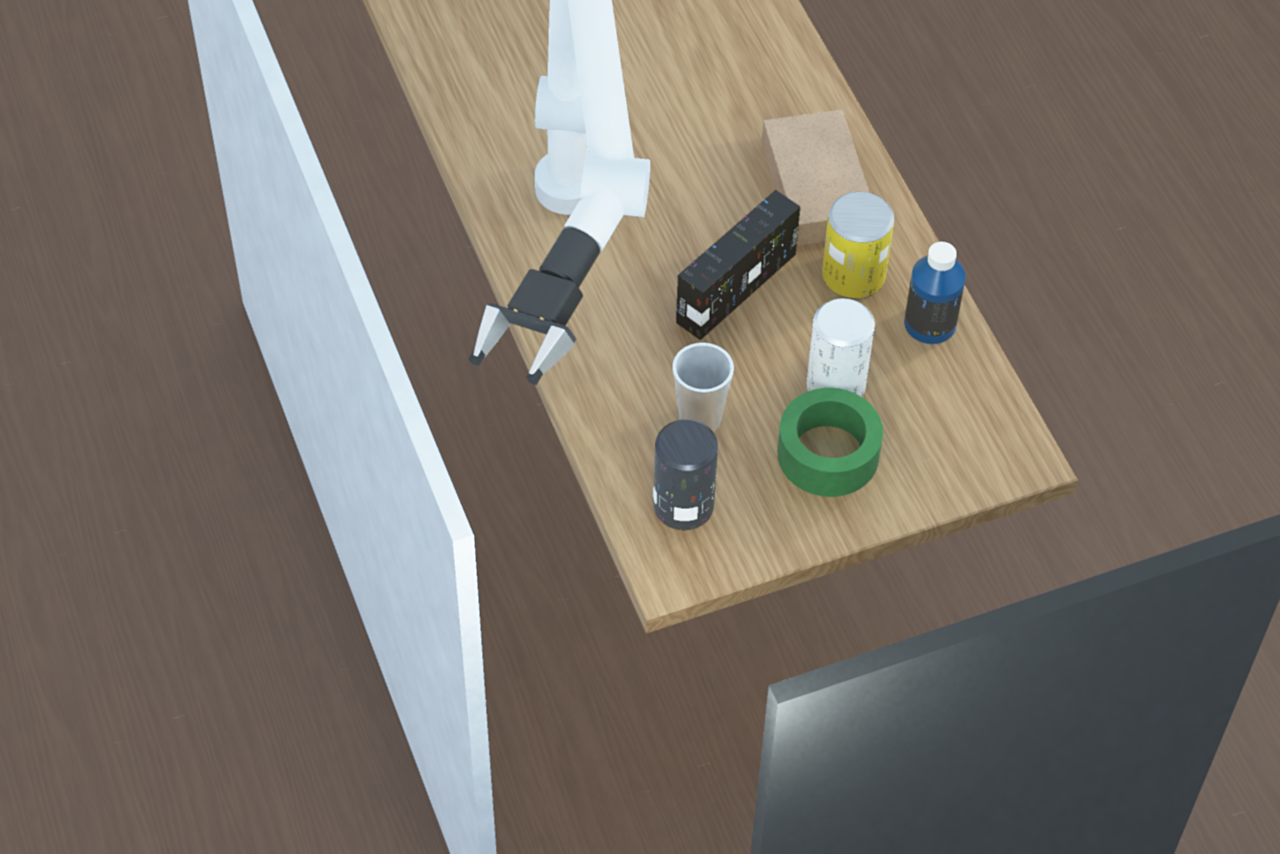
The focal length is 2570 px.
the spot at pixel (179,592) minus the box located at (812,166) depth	0.48 meters
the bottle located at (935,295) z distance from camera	2.85 meters
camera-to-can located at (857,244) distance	2.88 meters
